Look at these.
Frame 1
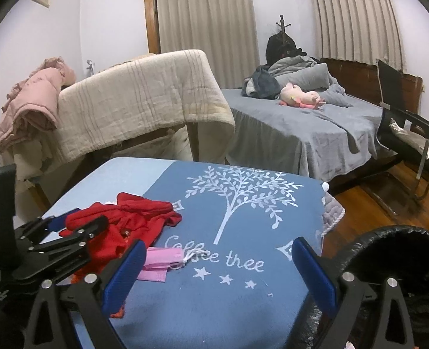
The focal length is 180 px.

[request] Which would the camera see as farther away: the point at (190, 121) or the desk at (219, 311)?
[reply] point at (190, 121)
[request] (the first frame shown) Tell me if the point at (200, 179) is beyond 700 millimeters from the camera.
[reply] no
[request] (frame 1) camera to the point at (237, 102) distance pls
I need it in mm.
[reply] 1338
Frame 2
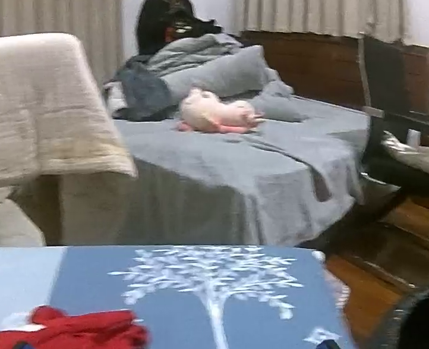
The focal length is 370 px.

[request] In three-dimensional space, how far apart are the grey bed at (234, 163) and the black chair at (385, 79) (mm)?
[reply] 875
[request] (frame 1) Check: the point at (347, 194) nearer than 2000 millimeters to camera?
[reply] yes
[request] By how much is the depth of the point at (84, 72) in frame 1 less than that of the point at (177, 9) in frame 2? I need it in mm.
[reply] 1299
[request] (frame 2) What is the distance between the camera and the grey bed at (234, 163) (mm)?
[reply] 985
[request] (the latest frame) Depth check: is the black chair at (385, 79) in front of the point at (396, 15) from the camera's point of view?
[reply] yes
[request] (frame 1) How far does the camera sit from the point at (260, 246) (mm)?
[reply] 208
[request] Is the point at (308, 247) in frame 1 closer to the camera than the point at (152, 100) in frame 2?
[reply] yes
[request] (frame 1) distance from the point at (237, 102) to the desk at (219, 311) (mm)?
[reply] 1397
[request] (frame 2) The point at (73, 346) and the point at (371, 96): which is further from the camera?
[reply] point at (371, 96)
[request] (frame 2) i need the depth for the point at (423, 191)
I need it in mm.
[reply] 1195
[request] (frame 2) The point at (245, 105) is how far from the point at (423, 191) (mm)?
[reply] 730
